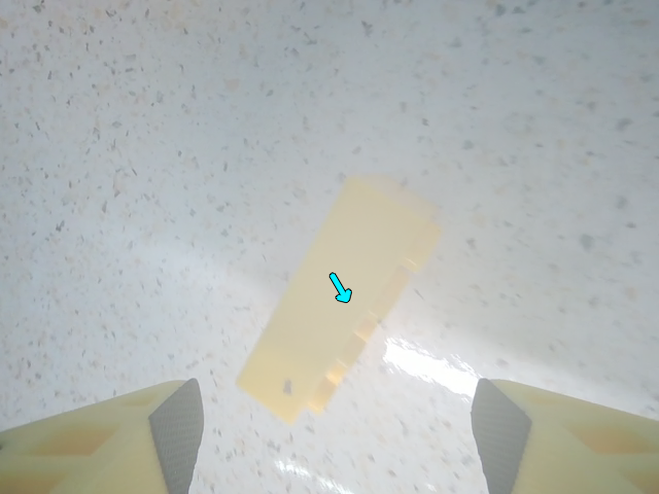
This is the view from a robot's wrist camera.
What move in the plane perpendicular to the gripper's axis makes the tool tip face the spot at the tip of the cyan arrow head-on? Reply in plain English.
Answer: 2 mm to the right and 22 mm up to line up with the spot at the tip of the cyan arrow.
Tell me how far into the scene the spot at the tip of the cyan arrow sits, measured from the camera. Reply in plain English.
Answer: 92 mm.
